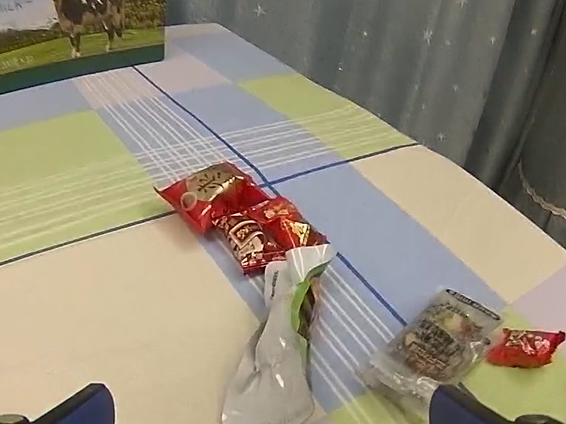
Query: Longest visible extent of the red snack pack at (218, 189)? Answer in a sentence.
Result: Based on the photo, the length of the red snack pack at (218, 189) is estimated at 1.9 inches.
Query: What is the depth value of the red snack pack at (218, 189)? Answer in a sentence.
Result: The red snack pack at (218, 189) sits 12.5 inches from the camera.
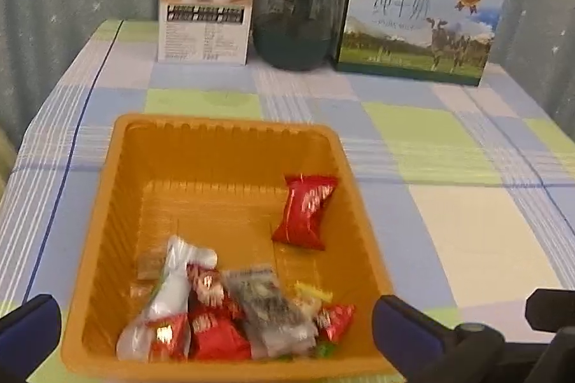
Query: What is the depth value of the orange tray? Answer in a sentence.
Result: The orange tray sits 18.7 inches from the camera.
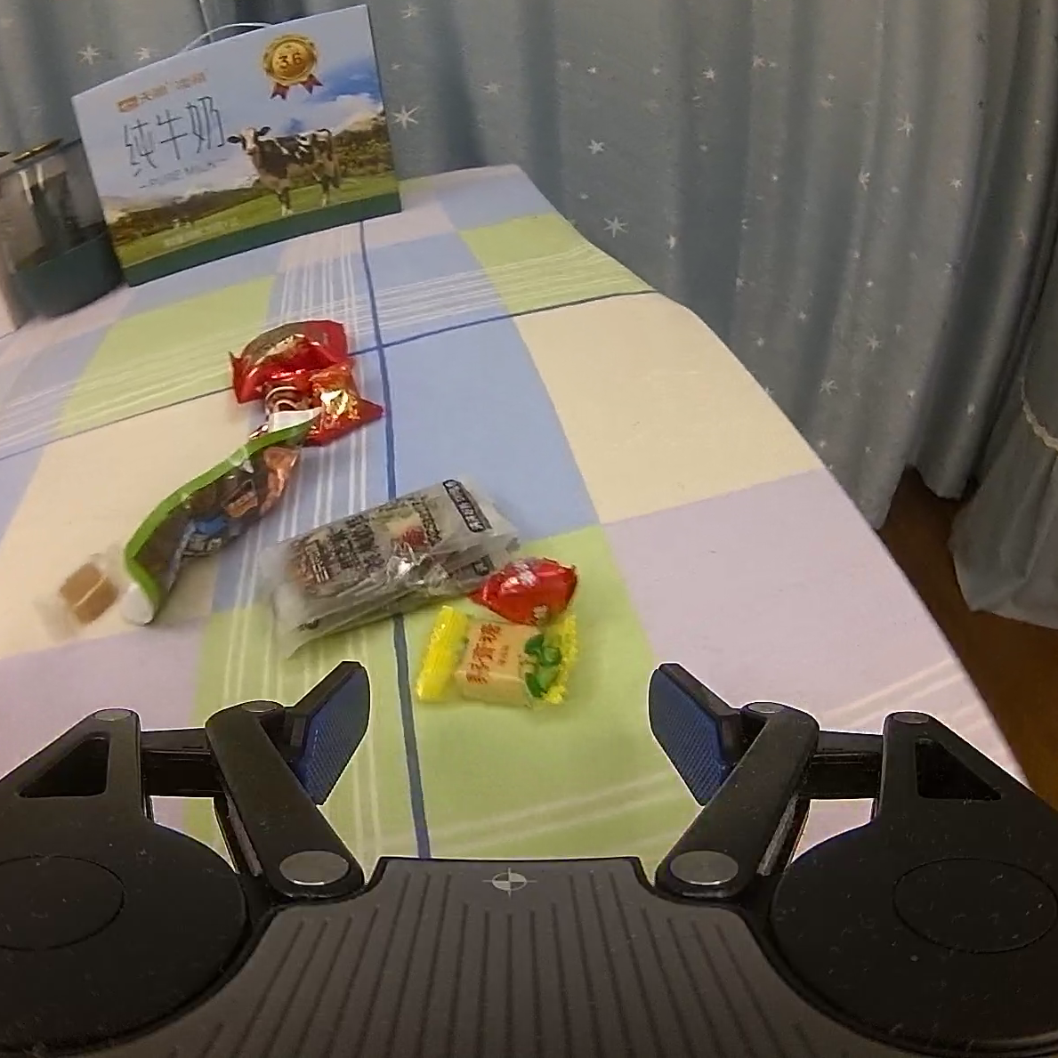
Query: What is the depth value of the red snack packet at (532, 590)? Answer in a sentence.
Result: The red snack packet at (532, 590) sits 7.7 inches from the camera.
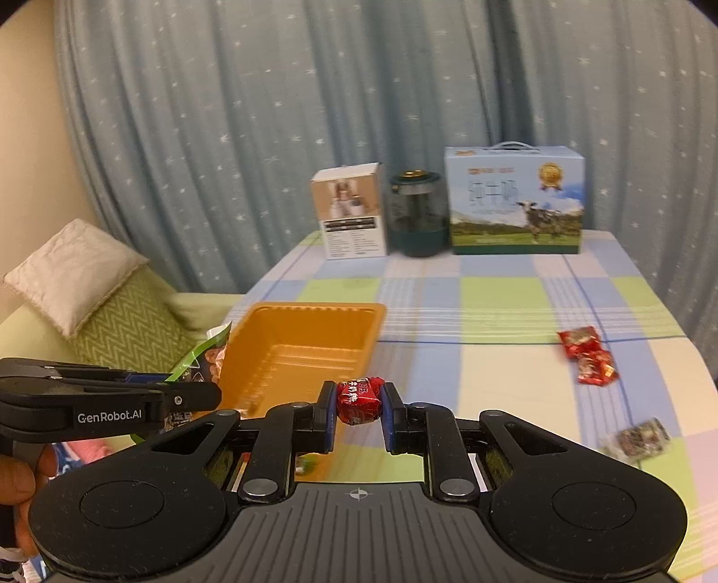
Query: What is the depth value of the orange plastic tray? Answer in a sentence.
Result: The orange plastic tray sits 20.1 inches from the camera.
